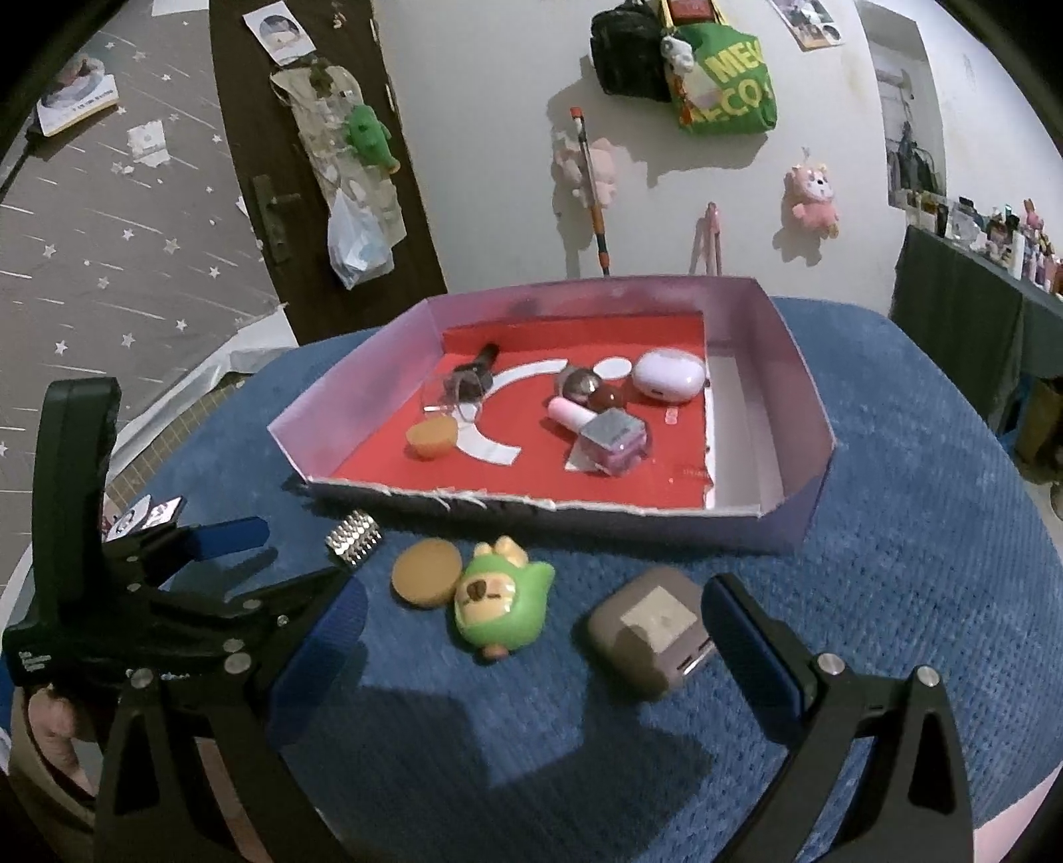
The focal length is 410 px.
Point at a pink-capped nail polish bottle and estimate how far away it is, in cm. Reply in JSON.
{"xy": [614, 439], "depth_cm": 22.5}
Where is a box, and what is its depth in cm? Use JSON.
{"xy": [769, 439], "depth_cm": 22.9}
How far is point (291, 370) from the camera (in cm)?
54.8
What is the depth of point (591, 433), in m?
0.23
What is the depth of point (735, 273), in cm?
119.9
